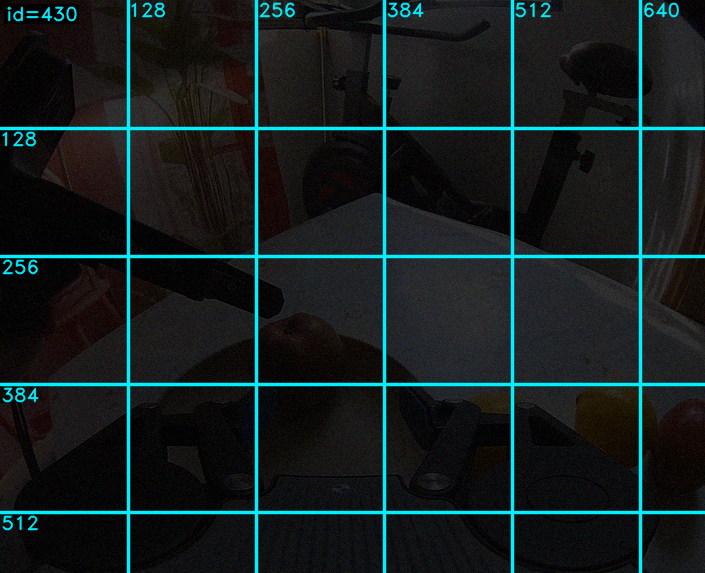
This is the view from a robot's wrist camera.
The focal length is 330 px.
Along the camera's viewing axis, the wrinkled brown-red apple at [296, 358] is 19.6 cm out.
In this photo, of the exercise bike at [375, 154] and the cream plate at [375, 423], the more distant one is the exercise bike.
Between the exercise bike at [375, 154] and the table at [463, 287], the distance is 68.1 cm.
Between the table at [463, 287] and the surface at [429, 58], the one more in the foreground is the table at [463, 287].
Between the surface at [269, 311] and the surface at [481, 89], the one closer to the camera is the surface at [269, 311].
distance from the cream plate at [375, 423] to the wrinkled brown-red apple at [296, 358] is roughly 6.9 cm
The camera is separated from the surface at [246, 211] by 76.9 cm.
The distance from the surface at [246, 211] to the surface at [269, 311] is 65.9 cm.
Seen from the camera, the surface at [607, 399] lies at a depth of 14.5 cm.
